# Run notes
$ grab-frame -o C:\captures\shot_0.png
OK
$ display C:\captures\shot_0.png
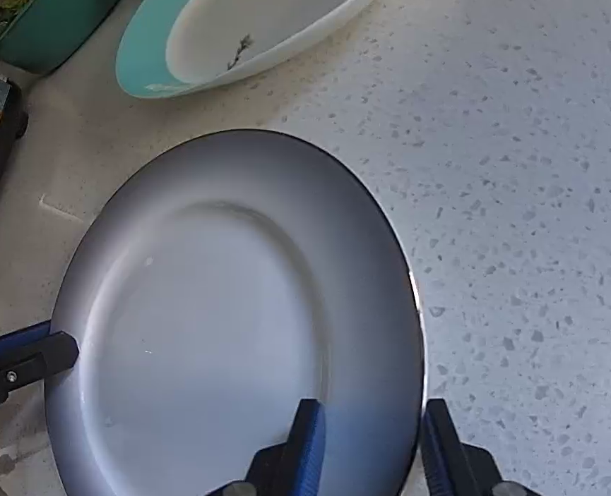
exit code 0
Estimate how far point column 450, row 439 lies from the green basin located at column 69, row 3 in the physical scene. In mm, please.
Roughly 512 millimeters.
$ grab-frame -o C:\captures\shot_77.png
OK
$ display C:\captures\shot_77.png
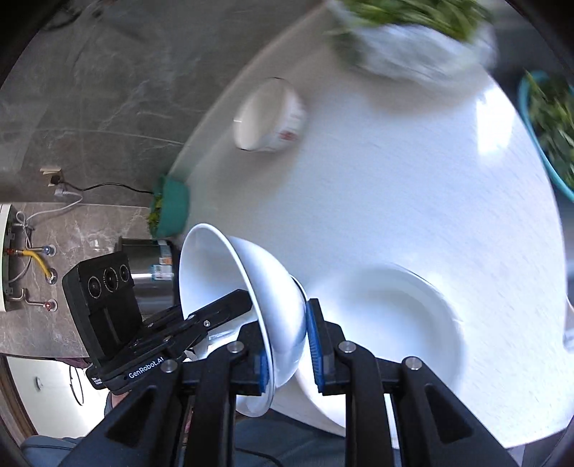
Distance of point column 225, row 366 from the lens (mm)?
I'd estimate 64 millimeters.
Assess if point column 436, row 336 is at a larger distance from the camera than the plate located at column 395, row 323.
No.
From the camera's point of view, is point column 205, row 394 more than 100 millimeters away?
No.
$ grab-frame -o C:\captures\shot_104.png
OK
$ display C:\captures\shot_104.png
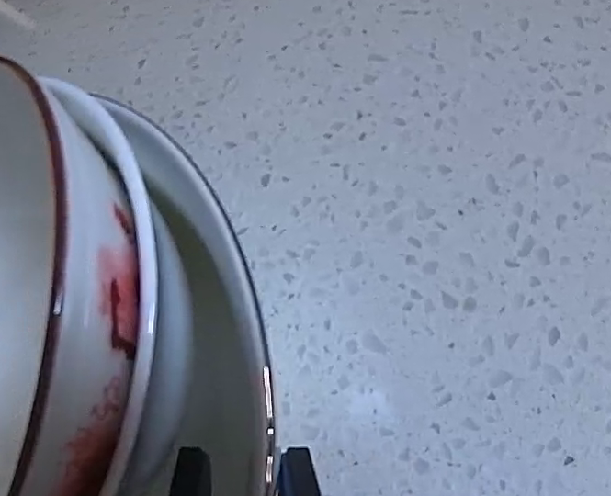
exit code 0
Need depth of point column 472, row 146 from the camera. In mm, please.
Roughly 136 millimeters from the viewpoint.
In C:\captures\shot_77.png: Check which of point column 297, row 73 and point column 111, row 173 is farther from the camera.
That's point column 111, row 173.
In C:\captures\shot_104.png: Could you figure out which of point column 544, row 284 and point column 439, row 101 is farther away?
That would be point column 439, row 101.
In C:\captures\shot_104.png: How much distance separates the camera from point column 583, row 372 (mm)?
Somewhere near 111 millimeters.
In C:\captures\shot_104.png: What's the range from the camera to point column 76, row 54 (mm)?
The camera is 208 millimeters from point column 76, row 54.
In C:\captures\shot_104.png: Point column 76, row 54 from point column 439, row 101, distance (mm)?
About 149 millimeters, straight-line.
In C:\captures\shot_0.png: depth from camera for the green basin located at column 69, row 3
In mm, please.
That's 365 millimeters.
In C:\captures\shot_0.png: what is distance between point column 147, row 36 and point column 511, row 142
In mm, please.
They're about 242 millimeters apart.
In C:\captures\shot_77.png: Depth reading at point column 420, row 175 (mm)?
Its depth is about 165 millimeters.
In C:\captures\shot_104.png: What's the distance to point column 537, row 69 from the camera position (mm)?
135 millimeters from the camera.
